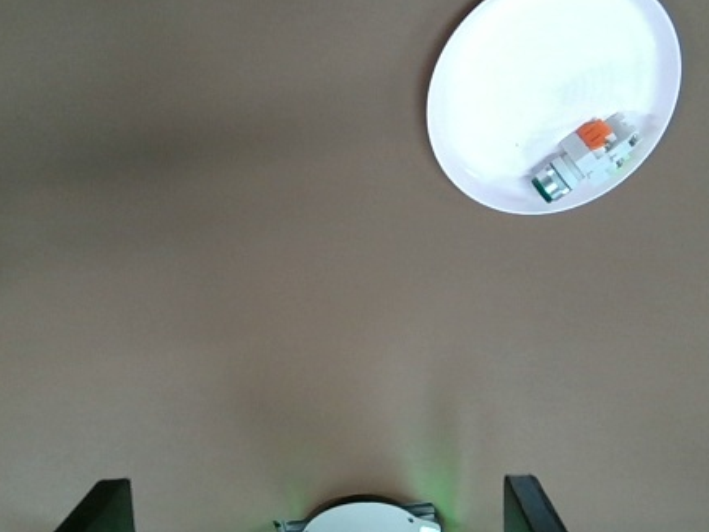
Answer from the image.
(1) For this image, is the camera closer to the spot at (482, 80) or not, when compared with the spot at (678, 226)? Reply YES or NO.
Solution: YES
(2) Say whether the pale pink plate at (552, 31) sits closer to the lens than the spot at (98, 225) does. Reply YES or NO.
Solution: YES
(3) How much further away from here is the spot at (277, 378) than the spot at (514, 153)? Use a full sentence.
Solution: In this image, the spot at (277, 378) is behind the spot at (514, 153) by roughly 12.9 centimetres.
